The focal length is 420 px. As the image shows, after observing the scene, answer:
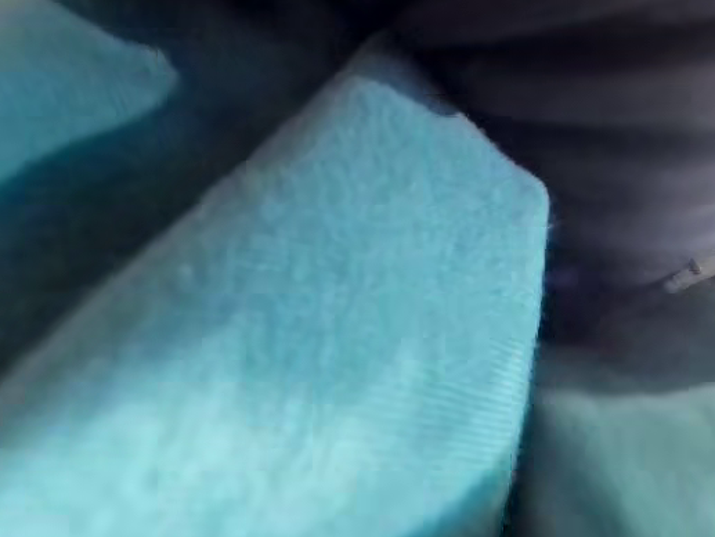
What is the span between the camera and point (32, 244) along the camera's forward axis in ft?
0.16

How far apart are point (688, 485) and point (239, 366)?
66 millimetres

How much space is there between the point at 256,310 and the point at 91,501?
26mm

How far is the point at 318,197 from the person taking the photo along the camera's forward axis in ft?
0.18

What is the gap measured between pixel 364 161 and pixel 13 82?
0.137 feet

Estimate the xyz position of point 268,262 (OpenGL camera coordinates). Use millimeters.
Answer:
(-11, 1, -51)

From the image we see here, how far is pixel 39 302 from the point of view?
4.8 cm

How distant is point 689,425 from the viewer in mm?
66

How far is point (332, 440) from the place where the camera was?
5.0 centimetres

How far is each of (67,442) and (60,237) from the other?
0.02 meters

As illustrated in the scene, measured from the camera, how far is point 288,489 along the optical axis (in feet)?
0.17

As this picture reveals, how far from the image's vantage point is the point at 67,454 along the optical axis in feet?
0.14

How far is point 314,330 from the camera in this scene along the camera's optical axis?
50 mm

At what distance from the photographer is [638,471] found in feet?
0.21

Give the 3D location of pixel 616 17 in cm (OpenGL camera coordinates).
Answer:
(4.5, 4.3, -7.5)

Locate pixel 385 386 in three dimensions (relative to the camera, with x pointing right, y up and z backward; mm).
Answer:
(4, -15, -53)
